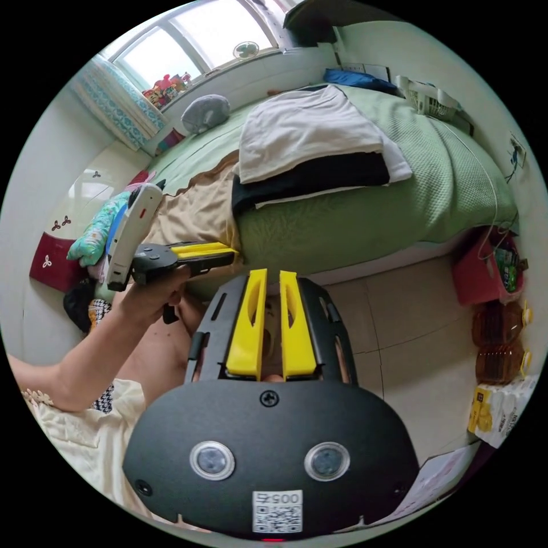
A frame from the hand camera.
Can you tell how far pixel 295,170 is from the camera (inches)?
9.6 inches
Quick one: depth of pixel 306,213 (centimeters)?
28.7 centimeters
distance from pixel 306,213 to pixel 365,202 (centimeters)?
11.5 centimeters
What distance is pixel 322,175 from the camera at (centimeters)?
23.3 centimeters
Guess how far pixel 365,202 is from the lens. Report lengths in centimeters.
25.0 centimeters
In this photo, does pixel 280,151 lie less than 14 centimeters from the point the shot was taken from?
no
